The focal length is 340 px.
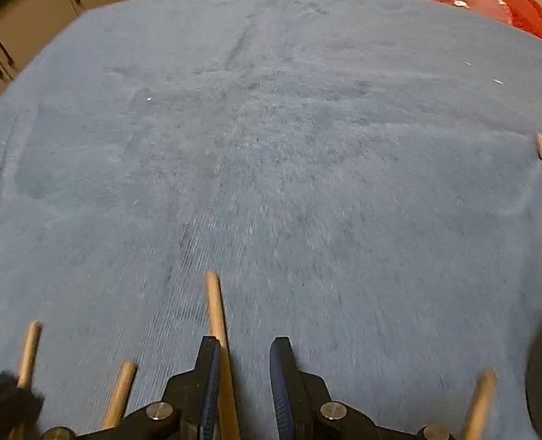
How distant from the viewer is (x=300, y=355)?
0.410 ft

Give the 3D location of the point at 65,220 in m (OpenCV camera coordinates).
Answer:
(-0.119, -0.002, 0.170)

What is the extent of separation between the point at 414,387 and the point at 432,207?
8.5 cm

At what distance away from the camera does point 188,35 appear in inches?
10.25

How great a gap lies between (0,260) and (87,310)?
86 millimetres

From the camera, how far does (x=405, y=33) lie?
0.784 ft

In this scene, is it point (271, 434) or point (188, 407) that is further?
point (271, 434)

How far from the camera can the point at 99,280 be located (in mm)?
148

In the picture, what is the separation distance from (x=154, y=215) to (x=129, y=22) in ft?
0.900

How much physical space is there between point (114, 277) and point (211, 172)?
73 mm

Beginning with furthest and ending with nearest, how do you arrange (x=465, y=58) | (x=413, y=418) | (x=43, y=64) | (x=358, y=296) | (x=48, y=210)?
(x=43, y=64) → (x=465, y=58) → (x=48, y=210) → (x=358, y=296) → (x=413, y=418)

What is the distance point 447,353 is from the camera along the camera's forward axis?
0.389 ft

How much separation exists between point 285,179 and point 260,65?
10.5 centimetres

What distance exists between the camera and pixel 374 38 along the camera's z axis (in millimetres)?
234

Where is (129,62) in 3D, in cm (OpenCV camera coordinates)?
(-11.7, -14.0, 25.1)

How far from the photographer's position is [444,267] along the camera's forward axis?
138 millimetres

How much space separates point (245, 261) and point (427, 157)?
0.112m

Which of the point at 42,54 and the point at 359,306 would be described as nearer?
the point at 359,306

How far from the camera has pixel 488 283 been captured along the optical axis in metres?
0.131

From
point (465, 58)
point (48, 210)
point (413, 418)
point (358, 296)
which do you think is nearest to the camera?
point (413, 418)

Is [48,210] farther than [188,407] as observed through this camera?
Yes

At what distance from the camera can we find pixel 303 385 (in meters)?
0.089

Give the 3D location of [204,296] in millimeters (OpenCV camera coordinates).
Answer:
(-29, 33, 141)
